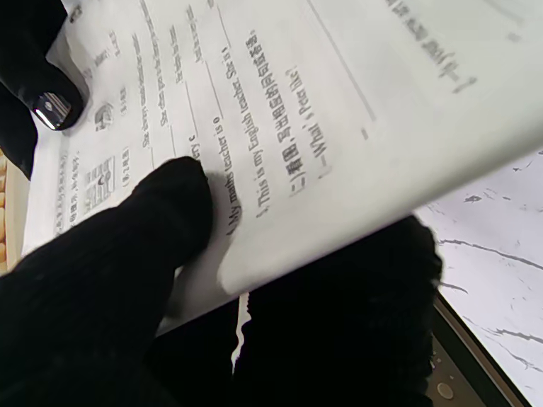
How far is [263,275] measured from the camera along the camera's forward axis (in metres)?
0.093

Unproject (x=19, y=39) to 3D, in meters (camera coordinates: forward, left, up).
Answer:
(0.180, 0.129, 0.085)

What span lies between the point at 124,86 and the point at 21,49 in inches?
2.79

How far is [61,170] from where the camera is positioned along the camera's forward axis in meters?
0.166

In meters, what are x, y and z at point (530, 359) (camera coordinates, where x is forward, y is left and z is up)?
(0.353, -0.204, -0.127)

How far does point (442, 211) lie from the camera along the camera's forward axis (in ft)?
1.277

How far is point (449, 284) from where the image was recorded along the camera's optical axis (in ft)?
1.353

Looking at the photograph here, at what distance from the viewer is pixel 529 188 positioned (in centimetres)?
30.5

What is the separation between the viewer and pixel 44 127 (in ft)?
0.607

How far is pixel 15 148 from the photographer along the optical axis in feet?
0.626

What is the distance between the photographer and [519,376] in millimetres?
369

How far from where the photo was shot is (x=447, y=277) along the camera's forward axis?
41.4cm

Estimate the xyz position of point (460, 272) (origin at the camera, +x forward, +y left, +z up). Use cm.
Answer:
(39.5, -16.9, -6.5)
